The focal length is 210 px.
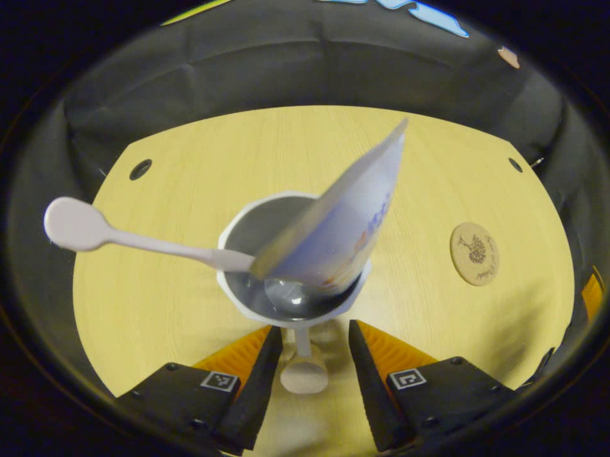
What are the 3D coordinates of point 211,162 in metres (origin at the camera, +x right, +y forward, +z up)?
(-0.156, 0.300, 0.127)

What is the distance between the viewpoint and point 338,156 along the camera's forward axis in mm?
293

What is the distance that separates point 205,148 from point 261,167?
0.463ft

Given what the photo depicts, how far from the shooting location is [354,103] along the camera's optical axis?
0.42m

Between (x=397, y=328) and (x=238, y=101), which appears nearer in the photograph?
(x=397, y=328)

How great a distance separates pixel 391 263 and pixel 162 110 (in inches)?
26.83

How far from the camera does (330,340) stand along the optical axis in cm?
17.7

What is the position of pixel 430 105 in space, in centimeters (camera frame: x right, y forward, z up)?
(34.7, 38.7, 39.7)

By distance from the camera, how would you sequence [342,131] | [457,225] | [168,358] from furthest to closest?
[342,131] > [457,225] > [168,358]

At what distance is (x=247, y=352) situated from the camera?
0.319 feet

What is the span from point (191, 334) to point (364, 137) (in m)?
0.43

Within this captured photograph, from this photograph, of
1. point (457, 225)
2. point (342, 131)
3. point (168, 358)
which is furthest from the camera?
point (342, 131)

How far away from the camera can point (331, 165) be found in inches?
11.12

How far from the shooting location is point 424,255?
0.22 meters

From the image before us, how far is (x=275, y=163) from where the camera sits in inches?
11.39

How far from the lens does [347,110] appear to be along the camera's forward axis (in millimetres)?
369

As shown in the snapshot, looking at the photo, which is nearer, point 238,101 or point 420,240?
point 420,240

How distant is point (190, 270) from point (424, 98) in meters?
0.67

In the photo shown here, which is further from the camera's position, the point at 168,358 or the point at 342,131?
the point at 342,131

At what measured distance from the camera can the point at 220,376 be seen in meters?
0.06

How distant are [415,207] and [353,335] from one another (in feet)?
0.70

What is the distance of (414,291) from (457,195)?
0.20 metres

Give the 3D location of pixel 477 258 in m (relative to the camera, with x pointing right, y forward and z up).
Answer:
(0.245, 0.209, -0.045)
